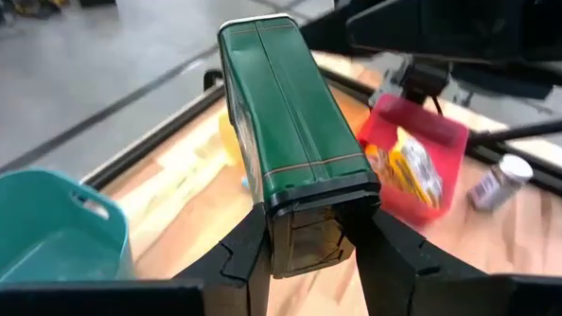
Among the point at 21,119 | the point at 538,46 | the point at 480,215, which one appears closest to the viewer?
the point at 538,46

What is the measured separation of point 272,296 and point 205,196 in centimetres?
19.4

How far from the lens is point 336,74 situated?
76.8 cm

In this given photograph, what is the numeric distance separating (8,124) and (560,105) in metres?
3.425

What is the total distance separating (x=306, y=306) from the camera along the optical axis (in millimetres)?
411

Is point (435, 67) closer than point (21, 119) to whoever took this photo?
Yes

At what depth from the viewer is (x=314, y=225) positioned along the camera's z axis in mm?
82

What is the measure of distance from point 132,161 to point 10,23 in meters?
2.648

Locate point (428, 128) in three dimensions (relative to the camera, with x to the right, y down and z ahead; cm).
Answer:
(31.8, -6.4, 66.0)

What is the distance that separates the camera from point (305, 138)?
0.084 metres

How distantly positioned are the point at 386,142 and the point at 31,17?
2916mm

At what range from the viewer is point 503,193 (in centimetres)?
51.4

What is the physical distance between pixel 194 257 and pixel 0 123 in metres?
1.845

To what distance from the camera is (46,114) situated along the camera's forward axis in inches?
66.98

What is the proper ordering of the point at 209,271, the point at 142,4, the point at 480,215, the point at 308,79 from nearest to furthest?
the point at 209,271 < the point at 308,79 < the point at 480,215 < the point at 142,4

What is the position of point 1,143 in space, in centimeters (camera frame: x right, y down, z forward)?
(-141.6, -7.4, 154.0)

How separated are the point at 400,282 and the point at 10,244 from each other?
50.2 centimetres

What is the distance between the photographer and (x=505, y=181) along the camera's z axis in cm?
50.0

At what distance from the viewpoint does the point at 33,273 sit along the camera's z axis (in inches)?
15.50

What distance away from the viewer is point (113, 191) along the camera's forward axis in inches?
19.42

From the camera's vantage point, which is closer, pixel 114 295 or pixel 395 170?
pixel 114 295

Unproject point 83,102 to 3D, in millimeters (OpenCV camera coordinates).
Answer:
(-1161, -326, 1796)

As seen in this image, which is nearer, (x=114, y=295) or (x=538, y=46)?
(x=114, y=295)
